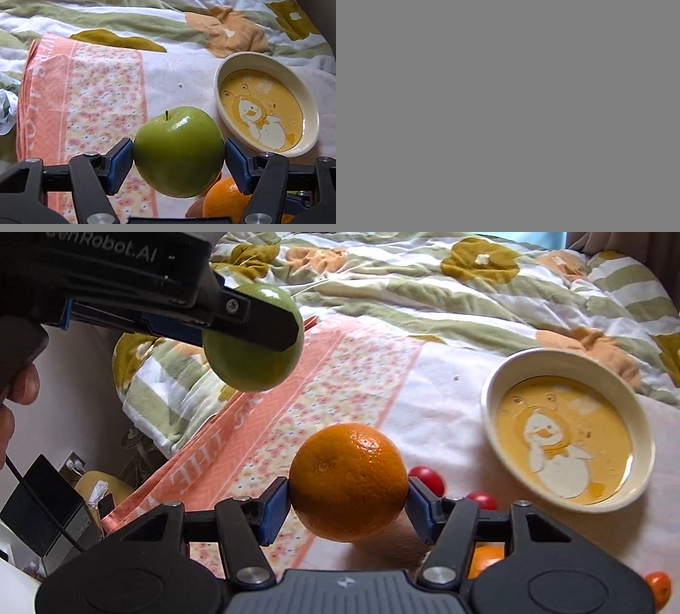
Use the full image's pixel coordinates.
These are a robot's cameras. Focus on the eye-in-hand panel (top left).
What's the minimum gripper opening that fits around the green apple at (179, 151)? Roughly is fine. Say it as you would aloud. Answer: two inches
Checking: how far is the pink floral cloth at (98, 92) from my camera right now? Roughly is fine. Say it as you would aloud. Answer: fourteen inches
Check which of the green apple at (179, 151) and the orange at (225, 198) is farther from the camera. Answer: the orange
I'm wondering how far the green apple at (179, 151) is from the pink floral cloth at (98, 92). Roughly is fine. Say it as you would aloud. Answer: ten inches
